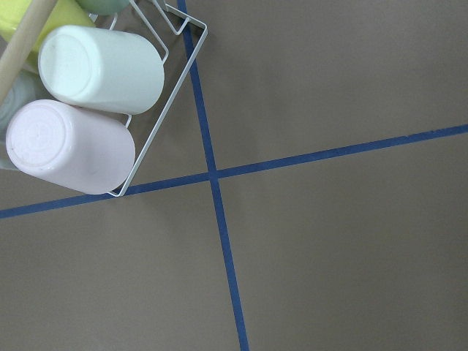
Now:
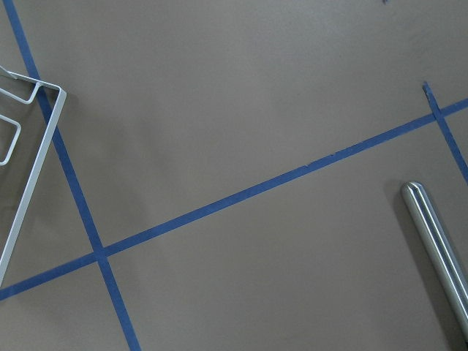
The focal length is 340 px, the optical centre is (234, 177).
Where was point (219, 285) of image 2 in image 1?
[307, 223]
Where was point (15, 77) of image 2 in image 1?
[167, 10]
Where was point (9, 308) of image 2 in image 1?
[133, 203]
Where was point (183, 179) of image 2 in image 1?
[294, 126]
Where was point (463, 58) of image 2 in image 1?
out of view
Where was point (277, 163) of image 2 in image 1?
[380, 129]
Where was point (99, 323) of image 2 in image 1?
[203, 231]
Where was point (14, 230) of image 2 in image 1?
[147, 140]
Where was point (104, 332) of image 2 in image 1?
[205, 239]
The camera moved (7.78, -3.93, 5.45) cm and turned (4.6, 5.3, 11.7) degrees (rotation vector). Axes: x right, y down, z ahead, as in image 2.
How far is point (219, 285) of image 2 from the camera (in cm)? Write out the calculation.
Match in image 1: (307, 223)
Lens distortion: small
Corrected for the turn = (307, 223) rotated by (-4.6, -5.3, -11.7) degrees = (286, 237)
Disparity in x = 286 - 219 = 67 px
Pixels from centre = 286 - 234 = 52 px
Depth = (focal length · move right - pixels from centre · move ahead) / disparity = (340 · 7.78 - 52 · 5.45) / 67 = (2645.2 - 283.4) / 67 = 2361.8 / 67 = 35.3 cm
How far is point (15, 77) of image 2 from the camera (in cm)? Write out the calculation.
Match in image 1: (167, 10)
Lens distortion: small
Corrected for the turn = (167, 10) rotated by (-4.6, -5.3, -11.7) degrees = (107, 58)
Disparity in x = 107 - 15 = 92 px
Pixels from centre = 107 - 234 = -127 px
Depth = (focal length · move right - pixels from centre · move ahead) / disparity = (340 · 7.78 - (-127) · 5.45) / 92 = (2645.2 - (-692.15)) / 92 = 3337.35 / 92 = 36.3 cm
